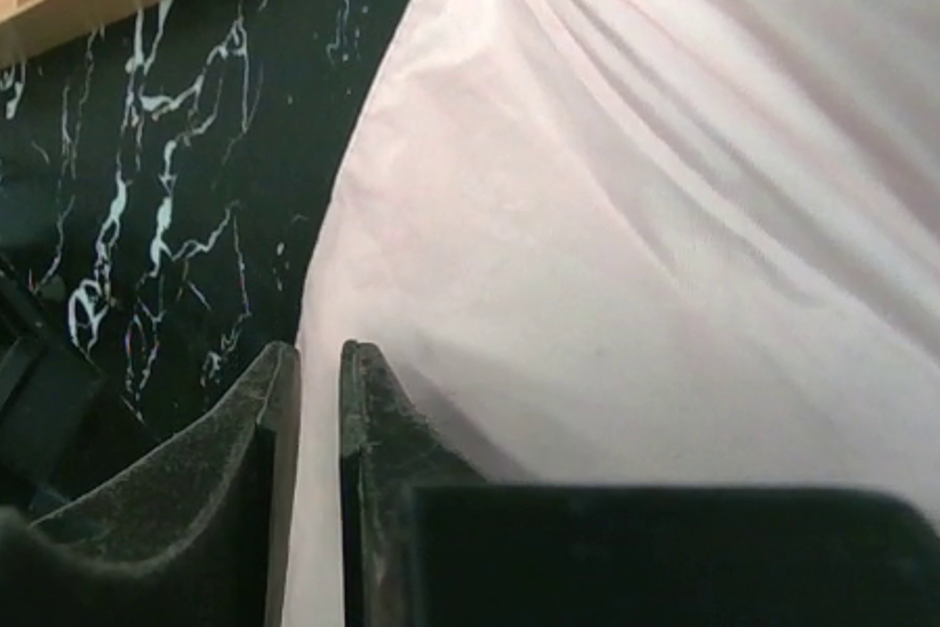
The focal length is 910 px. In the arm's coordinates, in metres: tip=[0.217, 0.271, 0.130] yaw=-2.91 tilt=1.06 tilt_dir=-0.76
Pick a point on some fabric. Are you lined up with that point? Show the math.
Fabric: at (788, 218)
Where the gripper would land if lowered vertically: (644, 302)
Error right in the picture ≈ 0.051 m
Error up in the picture ≈ 0.023 m
Picture right, in the arm's axes = (cos(yaw), sin(yaw)) = (cos(-2.91), sin(-2.91)) = (-0.973, -0.230)
Picture up, in the arm's axes = (-sin(yaw), cos(yaw)) = (0.230, -0.973)
Move = error right * picture right + error up * picture up = 0.051 * (-0.973, -0.230) + 0.023 * (0.230, -0.973) = (-0.044, -0.034) m
New position = tip + move = (0.217, 0.271) + (-0.044, -0.034) = (0.173, 0.237) m
Distance to move = sqrt((-0.044)^2 + (-0.034)^2) = 0.056 m
Lined up (within 0.02 m)? 0.056 >= 0.02, so no
